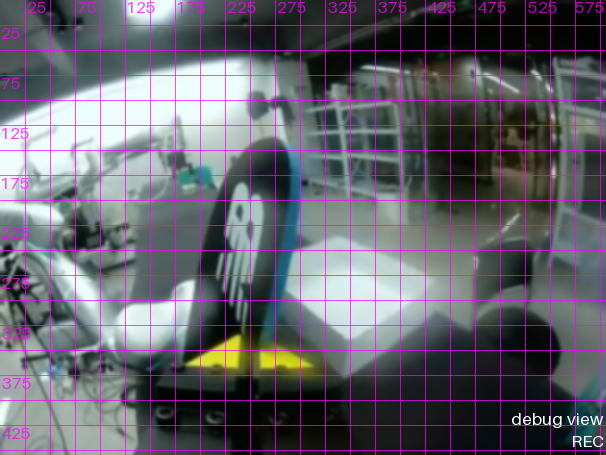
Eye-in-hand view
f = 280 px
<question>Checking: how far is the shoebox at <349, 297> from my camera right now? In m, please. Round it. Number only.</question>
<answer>0.7</answer>
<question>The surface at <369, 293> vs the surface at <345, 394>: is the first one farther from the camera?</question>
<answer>Yes.</answer>
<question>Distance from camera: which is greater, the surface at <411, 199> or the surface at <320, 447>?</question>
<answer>surface at <411, 199></answer>
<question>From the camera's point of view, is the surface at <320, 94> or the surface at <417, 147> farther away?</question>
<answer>surface at <320, 94></answer>
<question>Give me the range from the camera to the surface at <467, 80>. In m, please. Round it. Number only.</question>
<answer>3.9</answer>
